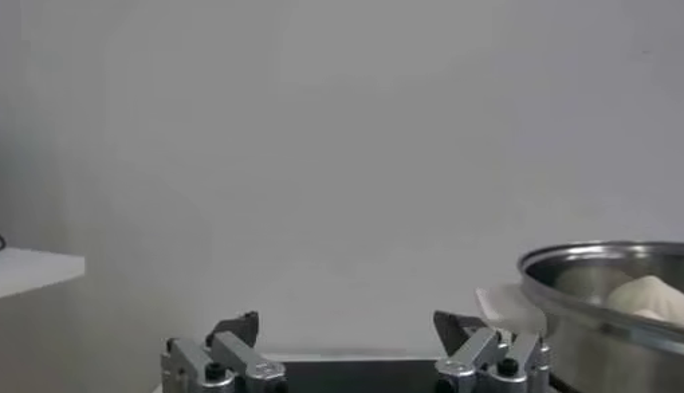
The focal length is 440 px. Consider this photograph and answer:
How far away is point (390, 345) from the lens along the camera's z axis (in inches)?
28.39

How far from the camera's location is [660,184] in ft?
2.19

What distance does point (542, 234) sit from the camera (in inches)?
27.03

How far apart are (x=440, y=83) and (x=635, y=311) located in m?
0.40

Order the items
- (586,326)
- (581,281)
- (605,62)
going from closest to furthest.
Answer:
(586,326) < (581,281) < (605,62)

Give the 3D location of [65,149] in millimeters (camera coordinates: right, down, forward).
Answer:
(-465, -79, 720)

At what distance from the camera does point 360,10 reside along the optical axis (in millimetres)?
666

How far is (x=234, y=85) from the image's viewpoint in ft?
2.27

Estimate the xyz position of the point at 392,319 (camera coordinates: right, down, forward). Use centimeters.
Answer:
(8.2, 20.2, 71.7)

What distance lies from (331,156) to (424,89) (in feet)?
0.56

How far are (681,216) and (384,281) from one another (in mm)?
454

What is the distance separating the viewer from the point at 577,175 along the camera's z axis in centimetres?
67.3

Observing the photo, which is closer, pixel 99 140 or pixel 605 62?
pixel 605 62

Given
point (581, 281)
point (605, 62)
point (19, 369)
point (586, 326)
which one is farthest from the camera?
point (19, 369)

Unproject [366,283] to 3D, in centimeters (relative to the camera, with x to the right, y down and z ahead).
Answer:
(4.0, 14.1, 71.3)

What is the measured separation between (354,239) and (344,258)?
36 mm

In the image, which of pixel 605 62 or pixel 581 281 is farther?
pixel 605 62

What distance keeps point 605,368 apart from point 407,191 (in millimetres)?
429

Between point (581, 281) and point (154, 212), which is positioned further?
point (154, 212)

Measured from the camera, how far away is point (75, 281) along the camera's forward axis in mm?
744

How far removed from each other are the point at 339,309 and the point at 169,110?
0.42 meters

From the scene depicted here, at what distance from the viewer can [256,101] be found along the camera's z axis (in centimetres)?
69.1

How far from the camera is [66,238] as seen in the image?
737 millimetres
